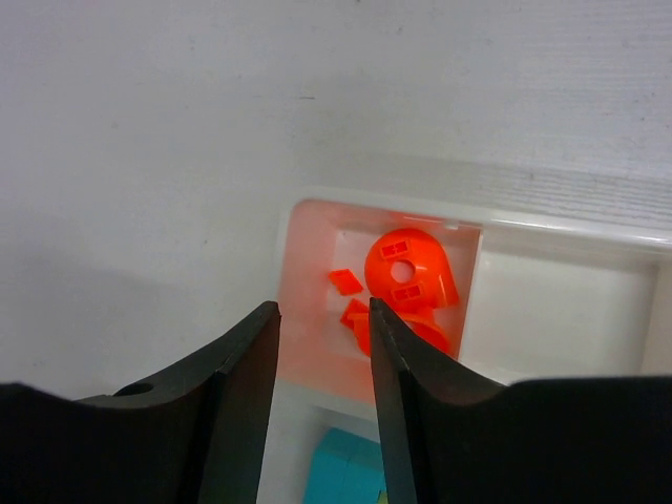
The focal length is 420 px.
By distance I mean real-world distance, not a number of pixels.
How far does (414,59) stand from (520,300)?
0.149 m

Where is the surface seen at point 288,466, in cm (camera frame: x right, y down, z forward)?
(-3.1, 13.2, 25.8)

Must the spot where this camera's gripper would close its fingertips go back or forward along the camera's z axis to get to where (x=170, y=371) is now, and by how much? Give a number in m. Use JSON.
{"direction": "back", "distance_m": 0.063}

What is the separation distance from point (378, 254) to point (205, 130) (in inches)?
5.83

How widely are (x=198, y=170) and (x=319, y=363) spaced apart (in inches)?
6.00

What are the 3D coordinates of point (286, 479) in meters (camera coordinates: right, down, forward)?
(-0.032, 0.140, 0.258)

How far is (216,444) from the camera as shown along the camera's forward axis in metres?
0.073

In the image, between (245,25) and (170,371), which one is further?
(245,25)

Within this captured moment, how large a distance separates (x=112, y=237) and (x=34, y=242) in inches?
3.02

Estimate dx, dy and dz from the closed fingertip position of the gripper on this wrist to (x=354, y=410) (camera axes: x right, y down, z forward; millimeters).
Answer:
(12, 49, 33)

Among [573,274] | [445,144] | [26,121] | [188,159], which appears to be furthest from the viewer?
[26,121]

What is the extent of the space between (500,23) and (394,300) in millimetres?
163

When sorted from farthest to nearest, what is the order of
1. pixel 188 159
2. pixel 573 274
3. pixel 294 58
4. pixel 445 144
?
pixel 188 159
pixel 294 58
pixel 445 144
pixel 573 274

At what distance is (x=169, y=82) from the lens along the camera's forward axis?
28.6 centimetres

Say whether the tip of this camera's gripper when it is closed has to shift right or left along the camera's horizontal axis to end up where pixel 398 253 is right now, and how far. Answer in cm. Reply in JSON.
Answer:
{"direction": "right", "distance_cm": 3.7}

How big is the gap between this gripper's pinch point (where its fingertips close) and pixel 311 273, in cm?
7.4

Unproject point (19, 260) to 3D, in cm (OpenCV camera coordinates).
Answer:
(-25.1, 0.5, 32.3)

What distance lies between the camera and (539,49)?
221mm

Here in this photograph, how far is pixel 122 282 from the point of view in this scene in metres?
0.294

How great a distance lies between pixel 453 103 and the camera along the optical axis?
0.764 ft

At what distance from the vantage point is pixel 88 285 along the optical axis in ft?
0.994

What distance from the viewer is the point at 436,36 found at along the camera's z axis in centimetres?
23.6

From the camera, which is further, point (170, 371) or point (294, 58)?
point (294, 58)

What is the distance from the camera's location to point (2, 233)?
328mm

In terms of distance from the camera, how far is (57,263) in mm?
312

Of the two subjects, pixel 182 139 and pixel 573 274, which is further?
pixel 182 139

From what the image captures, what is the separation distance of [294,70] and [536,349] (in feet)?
0.706
